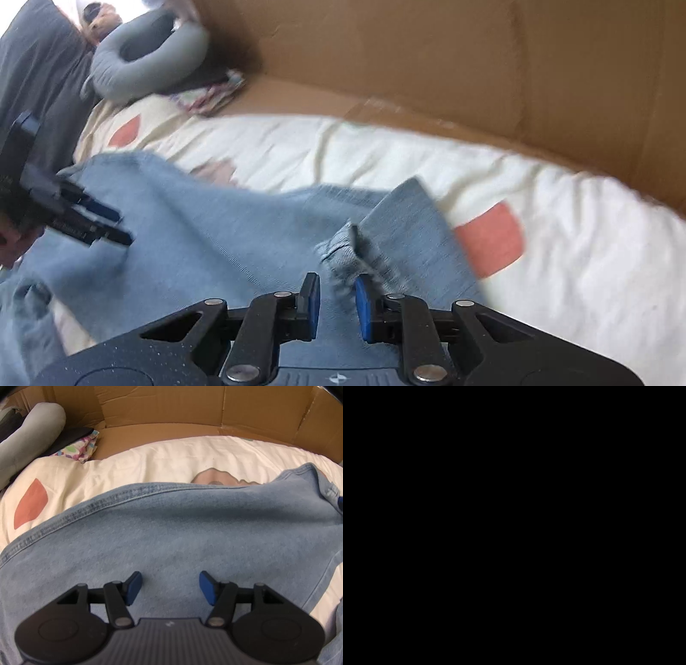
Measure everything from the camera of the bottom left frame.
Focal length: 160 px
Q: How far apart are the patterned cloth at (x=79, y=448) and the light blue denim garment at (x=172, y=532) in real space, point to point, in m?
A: approx. 0.247 meters
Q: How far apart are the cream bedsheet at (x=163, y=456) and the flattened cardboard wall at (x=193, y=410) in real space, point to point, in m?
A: approx. 0.177 meters
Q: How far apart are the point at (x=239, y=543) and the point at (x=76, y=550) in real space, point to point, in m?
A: approx. 0.172 meters
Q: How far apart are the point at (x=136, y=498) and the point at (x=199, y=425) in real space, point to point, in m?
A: approx. 0.270 meters
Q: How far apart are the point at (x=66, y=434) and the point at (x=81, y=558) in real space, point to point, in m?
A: approx. 0.277 meters
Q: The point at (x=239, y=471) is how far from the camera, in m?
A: approx. 0.197 meters
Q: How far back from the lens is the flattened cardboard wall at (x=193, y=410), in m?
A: approx. 0.250 meters
